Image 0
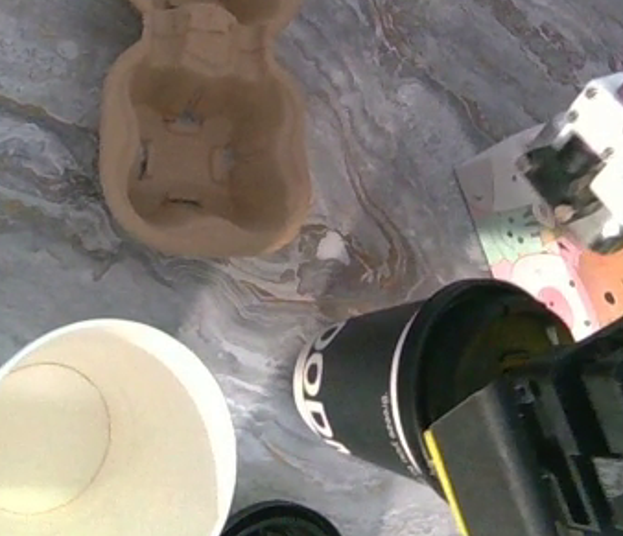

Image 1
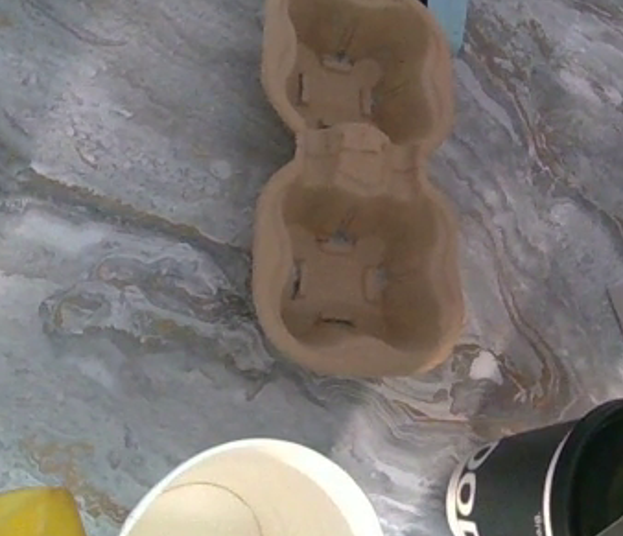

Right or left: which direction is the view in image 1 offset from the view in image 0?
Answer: left
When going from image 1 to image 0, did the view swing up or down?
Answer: down
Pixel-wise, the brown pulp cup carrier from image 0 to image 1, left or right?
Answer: right
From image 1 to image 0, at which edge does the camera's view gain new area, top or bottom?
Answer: bottom
